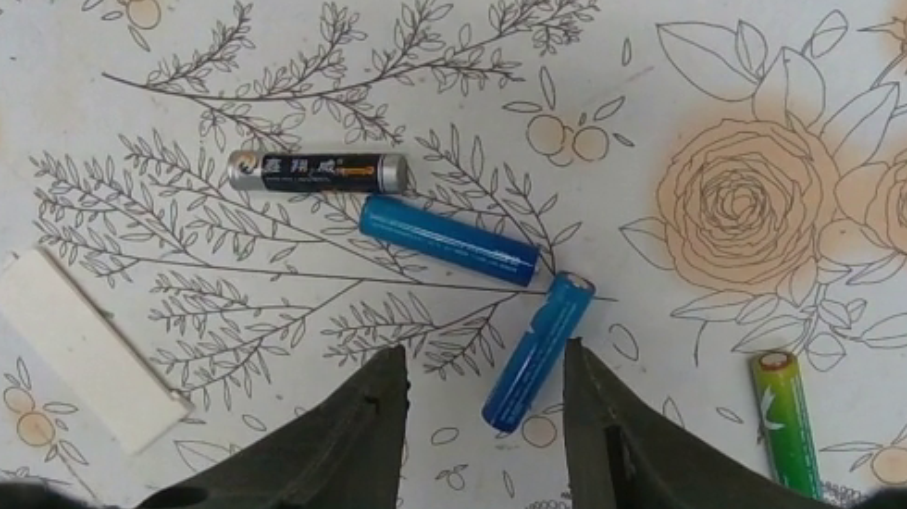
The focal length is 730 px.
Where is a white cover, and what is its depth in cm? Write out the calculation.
Pixel: (84, 347)
Opposite edges: (8, 269), (162, 434)
Size in pixels = sqrt((162 - 8)^2 + (434 - 269)^2) = 226 px
True size ≈ 6.1 cm
Distance = focal length * true size / size in pixels = 730 * 6.1 / 226 = 19.7 cm
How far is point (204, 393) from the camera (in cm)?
20.3
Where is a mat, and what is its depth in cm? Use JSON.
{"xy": [861, 4], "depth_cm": 15.2}
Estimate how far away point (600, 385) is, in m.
0.12
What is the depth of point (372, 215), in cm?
17.1
